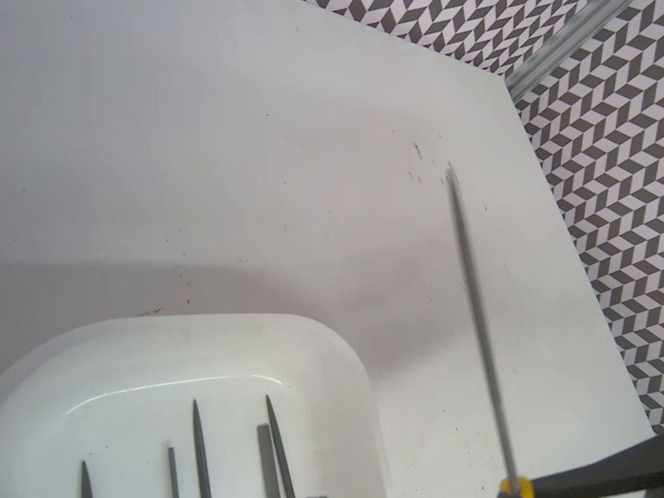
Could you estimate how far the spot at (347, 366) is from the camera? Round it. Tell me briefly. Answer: Its depth is about 25 cm.
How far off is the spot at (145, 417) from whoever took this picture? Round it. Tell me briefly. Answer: The camera is 23 cm from the spot at (145, 417).
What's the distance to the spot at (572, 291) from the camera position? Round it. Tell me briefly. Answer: About 58 cm from the camera.
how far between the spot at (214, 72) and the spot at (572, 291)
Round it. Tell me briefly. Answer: It's about 56 cm.
